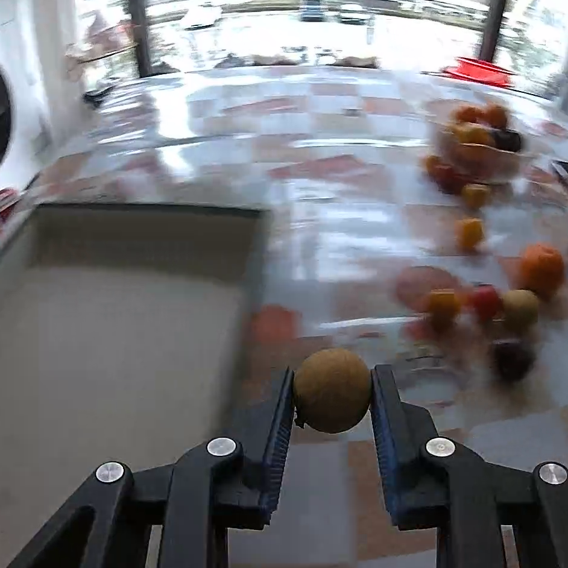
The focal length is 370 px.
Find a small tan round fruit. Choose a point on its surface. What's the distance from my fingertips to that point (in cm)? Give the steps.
Where the fingertips would meet: at (331, 378), depth ≈ 13.1 cm
Small tan round fruit: at (333, 381), depth ≈ 11.0 cm
Forward = object depth - fingertip depth = 11.0 - 13.1 = -2.1 cm
Right of the fingertips ≈ 0.1 cm
Down from the fingertips ≈ -0.5 cm
Total distance = √(forward² + right² + down²) = √((-2.1)² + 0.1² + (-0.5)²) = 2.2 cm
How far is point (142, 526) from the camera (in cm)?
6.2
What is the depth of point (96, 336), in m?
0.20
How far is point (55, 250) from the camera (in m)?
0.24
